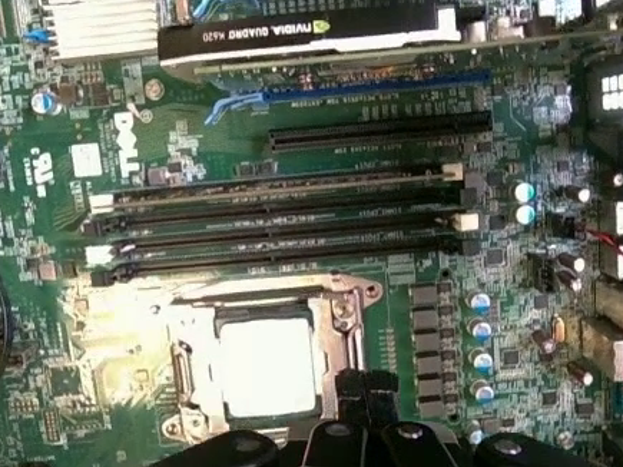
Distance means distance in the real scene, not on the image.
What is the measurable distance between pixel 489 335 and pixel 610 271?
5.7 cm

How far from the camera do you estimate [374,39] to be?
160mm

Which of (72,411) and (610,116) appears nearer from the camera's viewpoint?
(610,116)

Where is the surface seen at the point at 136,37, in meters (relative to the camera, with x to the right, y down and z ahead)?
(-0.069, -0.077, 0.220)

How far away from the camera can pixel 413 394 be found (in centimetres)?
25.2

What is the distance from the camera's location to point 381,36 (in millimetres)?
160

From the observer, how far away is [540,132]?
0.763ft

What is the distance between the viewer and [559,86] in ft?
0.751

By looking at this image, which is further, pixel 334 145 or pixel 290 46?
pixel 334 145

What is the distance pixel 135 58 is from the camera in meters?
0.232

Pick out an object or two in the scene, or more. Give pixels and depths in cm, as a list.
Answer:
- cpu (267,363): 24.3 cm
- socket (271,302): 24.3 cm
- graphics card (308,32): 16.0 cm
- motherboard (122,158): 23.8 cm

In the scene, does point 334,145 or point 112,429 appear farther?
point 112,429

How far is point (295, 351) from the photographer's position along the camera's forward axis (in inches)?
9.53

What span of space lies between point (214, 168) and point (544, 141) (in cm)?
13.9

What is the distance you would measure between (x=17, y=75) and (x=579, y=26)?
0.762 feet

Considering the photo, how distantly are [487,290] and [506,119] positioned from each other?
7.3 cm

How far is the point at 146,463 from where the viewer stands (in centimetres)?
26.1

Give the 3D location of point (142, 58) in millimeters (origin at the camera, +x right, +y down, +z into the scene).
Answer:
(-70, -73, 231)
